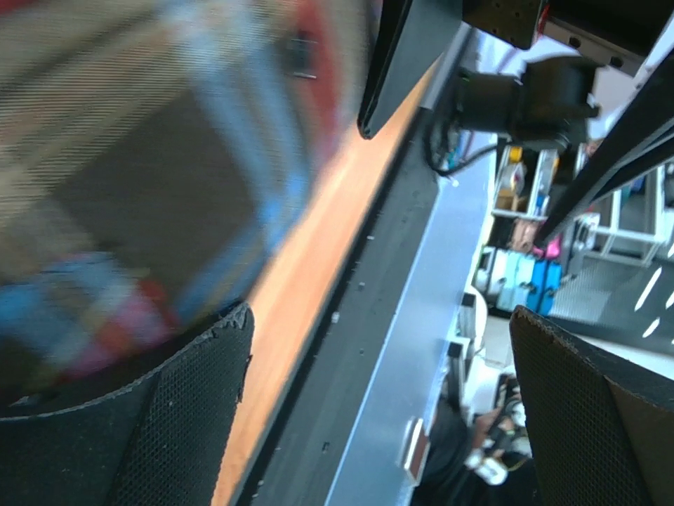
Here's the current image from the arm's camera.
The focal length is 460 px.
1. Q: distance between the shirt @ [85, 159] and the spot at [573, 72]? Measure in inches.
16.7 in.
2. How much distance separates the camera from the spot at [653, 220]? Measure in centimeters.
410.0 cm.
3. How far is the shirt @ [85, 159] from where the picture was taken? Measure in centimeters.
13.5 cm.
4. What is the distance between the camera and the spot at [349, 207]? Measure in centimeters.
31.3 cm.
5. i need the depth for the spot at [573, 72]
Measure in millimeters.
407 mm.
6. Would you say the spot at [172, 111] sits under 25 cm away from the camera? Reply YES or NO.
YES.
